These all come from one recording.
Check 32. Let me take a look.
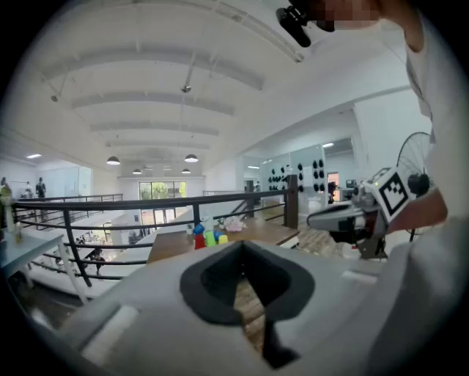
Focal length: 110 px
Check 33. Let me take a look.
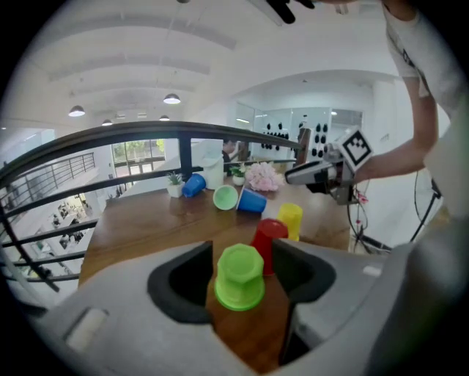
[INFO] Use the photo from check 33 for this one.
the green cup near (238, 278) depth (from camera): 9 centimeters
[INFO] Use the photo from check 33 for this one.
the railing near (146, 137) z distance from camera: 37 centimeters
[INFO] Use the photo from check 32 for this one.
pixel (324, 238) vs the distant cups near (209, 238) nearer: the distant cups near (209, 238)
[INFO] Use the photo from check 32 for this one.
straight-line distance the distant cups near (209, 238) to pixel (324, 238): 231 centimeters
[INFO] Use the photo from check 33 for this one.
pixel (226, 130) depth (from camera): 59 centimeters
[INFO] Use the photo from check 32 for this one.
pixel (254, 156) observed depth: 484 centimeters
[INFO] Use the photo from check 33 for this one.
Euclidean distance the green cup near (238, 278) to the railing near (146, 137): 57 centimeters
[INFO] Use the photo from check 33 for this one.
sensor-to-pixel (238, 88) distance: 210 centimeters
